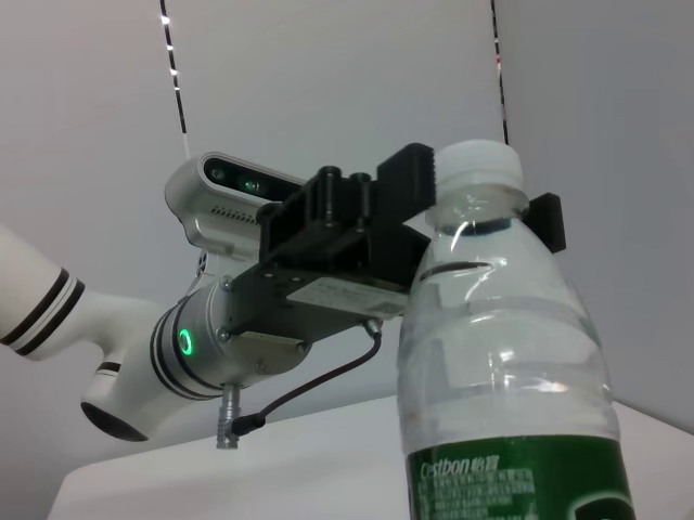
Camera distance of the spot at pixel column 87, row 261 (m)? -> 0.738 meters.
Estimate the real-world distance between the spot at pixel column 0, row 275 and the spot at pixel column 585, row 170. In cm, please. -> 57.0 centimeters.
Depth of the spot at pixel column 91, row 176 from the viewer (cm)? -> 72.9 centimeters.
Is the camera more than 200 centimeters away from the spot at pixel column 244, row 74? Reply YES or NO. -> NO.
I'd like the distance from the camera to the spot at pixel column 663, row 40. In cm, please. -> 58.3 centimeters.
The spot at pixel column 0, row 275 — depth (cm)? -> 41.2 centimeters.
